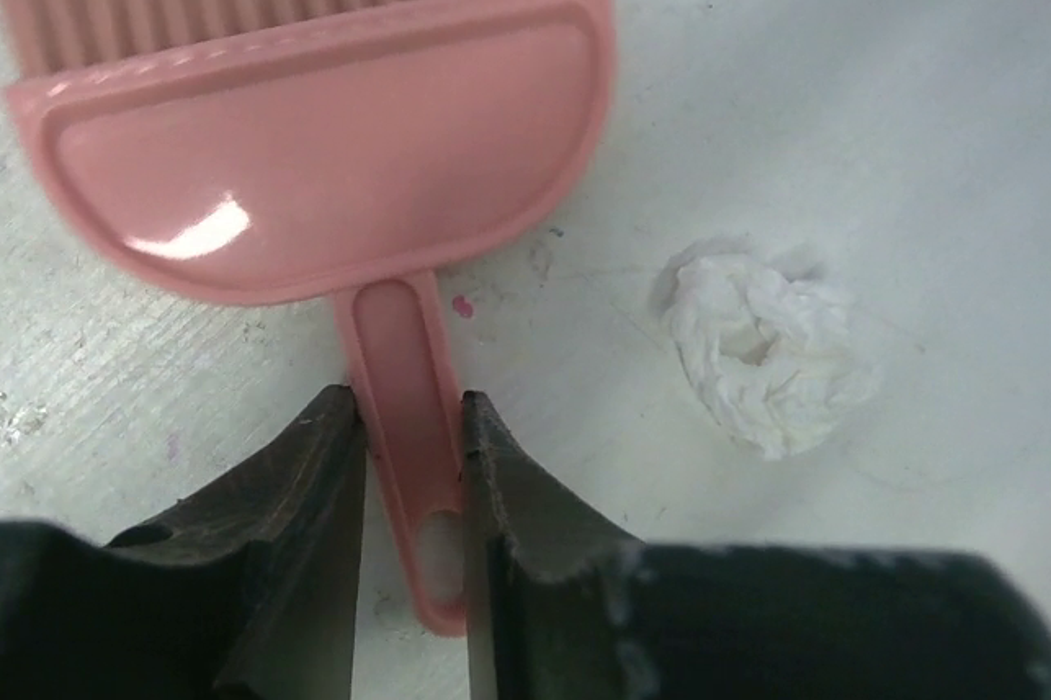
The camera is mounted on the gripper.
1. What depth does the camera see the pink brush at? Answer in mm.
140
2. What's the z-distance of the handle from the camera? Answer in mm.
151
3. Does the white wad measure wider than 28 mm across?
yep
